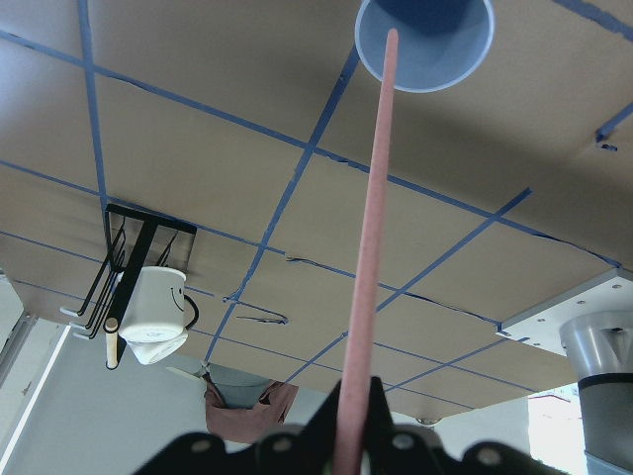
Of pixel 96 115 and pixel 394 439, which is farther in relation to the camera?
pixel 96 115

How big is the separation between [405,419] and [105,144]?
1.25 metres

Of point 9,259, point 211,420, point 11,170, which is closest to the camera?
point 11,170

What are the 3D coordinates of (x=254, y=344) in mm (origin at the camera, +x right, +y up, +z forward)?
(-152, -255, 1095)

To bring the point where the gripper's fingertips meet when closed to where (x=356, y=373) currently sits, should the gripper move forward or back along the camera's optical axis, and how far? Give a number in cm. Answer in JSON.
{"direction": "back", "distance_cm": 2.6}

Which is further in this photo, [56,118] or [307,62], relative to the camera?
[56,118]

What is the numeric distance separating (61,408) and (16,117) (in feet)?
6.44

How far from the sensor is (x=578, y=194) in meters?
0.50

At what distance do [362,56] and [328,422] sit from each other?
0.733 ft

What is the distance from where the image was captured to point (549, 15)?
343 mm

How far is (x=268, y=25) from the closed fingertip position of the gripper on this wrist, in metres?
0.33

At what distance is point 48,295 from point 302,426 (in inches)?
43.88

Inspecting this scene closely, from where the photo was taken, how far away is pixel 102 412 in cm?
212.2

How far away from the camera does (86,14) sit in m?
0.41

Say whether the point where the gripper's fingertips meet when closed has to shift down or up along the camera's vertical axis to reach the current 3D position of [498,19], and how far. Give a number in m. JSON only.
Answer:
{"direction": "up", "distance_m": 0.225}

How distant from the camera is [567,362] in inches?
34.47

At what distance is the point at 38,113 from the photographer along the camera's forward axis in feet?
1.74

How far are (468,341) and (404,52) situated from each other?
2.278 ft

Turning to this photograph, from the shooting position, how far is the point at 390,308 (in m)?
0.81

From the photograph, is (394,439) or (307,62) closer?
(394,439)

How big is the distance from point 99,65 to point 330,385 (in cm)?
104.5

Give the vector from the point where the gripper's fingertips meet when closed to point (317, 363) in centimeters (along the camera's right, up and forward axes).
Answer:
(-1.3, -25.5, 98.0)

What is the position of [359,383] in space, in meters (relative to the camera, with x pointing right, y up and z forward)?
(0.012, -0.042, 0.133)

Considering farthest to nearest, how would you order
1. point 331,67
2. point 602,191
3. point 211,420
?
point 211,420 → point 602,191 → point 331,67

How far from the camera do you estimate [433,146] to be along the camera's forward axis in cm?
47.3

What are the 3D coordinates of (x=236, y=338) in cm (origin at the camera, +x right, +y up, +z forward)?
(-19.2, -23.8, 108.1)

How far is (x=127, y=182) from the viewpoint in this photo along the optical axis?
61.8 cm
